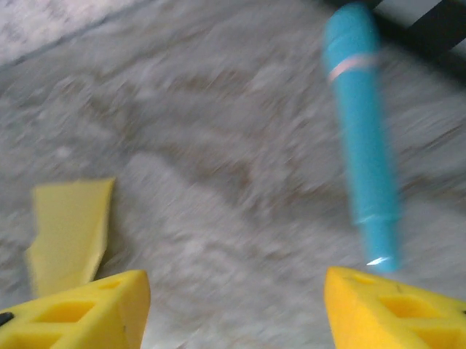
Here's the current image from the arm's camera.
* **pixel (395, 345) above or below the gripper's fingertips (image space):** below
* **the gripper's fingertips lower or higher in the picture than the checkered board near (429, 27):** lower
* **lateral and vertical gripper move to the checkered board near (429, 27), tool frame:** 0.16 m to the right, 0.08 m up
